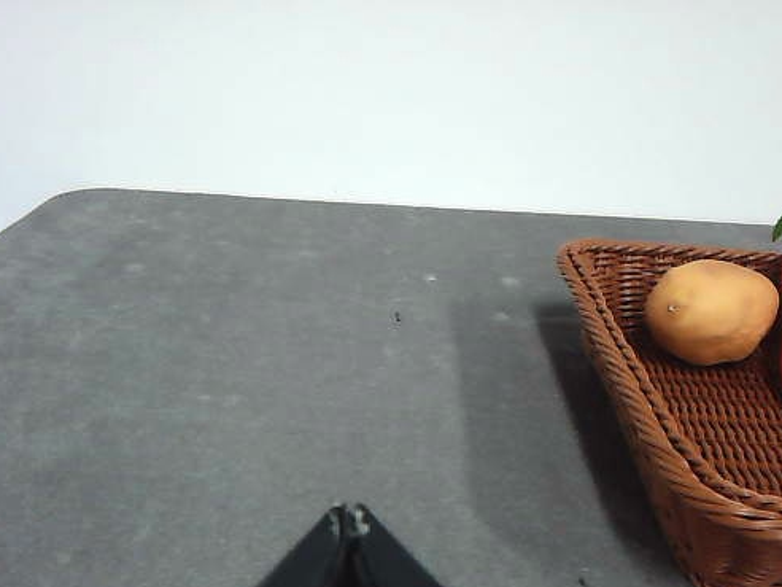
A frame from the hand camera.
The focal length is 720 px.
**Question:** What's the potato's width?
**Answer:** around 2.6 inches

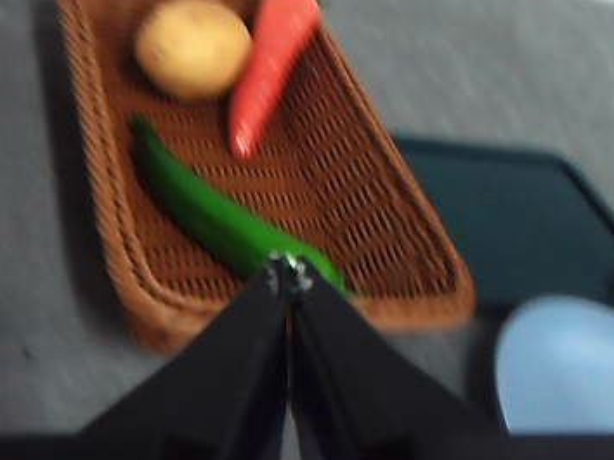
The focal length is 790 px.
**Question:** What's the yellowish potato's width?
**Answer:** around 2.7 inches

